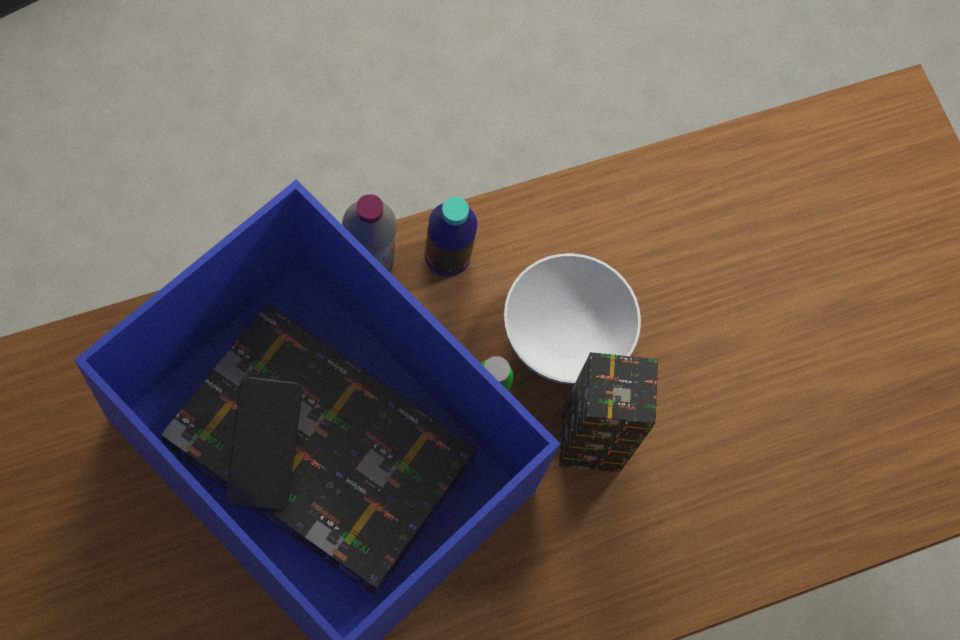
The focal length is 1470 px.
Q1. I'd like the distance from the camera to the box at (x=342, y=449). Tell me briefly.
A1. Maybe 164 centimeters.

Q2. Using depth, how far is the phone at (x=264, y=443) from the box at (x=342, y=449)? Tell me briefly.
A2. Best guess: 9 centimeters.

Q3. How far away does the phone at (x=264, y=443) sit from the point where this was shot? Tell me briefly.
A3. The camera is 160 centimeters from the phone at (x=264, y=443).

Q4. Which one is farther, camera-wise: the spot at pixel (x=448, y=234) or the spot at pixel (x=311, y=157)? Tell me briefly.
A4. The spot at pixel (x=311, y=157), it's more distant.

